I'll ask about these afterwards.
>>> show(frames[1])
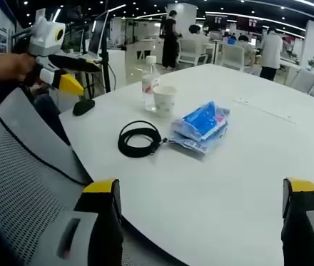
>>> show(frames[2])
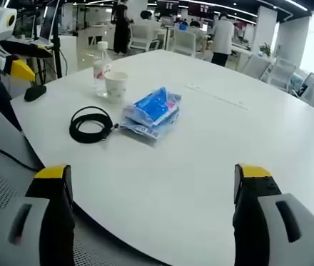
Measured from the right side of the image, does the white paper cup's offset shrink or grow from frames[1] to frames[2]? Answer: grow
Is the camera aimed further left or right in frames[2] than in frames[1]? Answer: right
